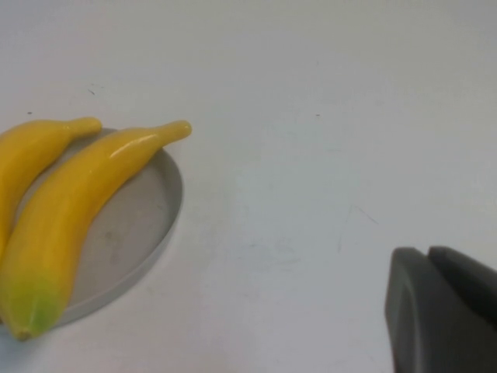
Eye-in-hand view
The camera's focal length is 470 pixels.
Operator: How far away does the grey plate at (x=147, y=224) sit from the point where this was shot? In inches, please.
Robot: 13.0 inches
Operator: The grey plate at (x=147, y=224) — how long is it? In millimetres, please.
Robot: 137 millimetres
